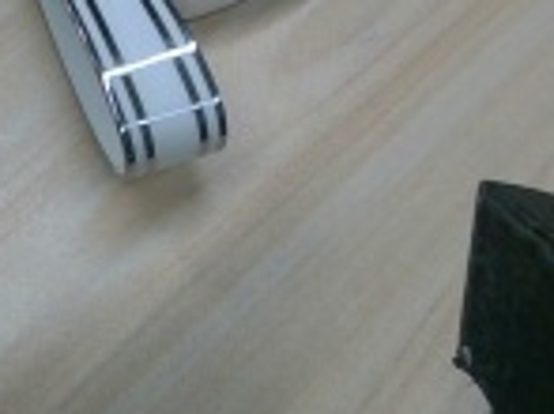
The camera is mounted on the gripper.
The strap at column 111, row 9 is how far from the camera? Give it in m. 0.128 metres
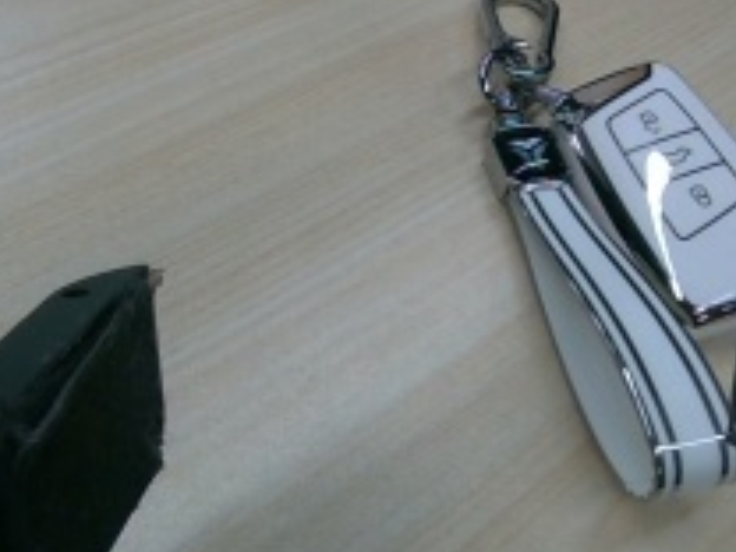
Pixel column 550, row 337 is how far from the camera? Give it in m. 0.159 metres
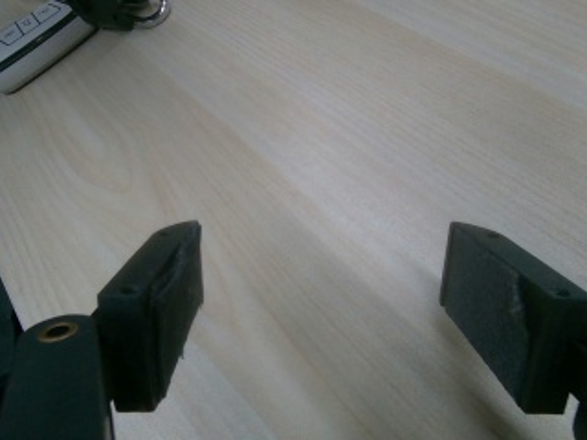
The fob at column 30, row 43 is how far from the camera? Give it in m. 0.204 metres
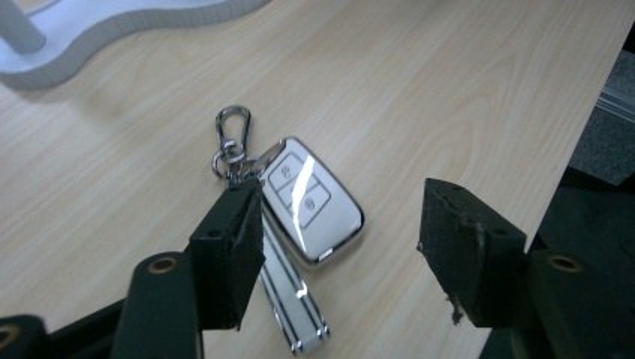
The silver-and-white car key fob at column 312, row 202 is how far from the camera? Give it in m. 0.162 metres
